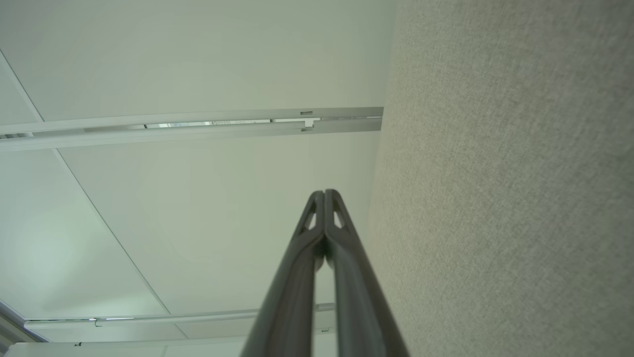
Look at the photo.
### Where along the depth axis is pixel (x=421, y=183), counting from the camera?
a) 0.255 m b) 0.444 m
a)

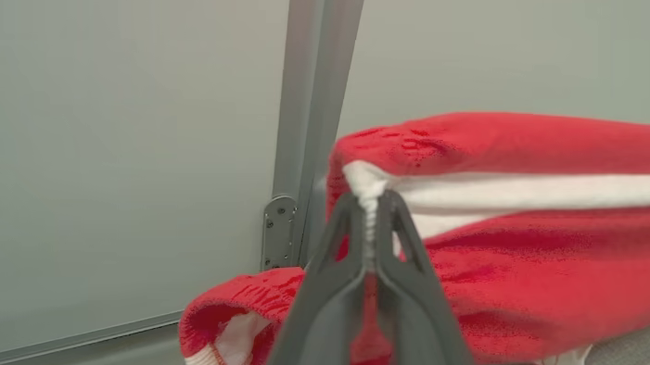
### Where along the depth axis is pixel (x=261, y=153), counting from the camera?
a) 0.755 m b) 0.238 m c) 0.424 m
c)

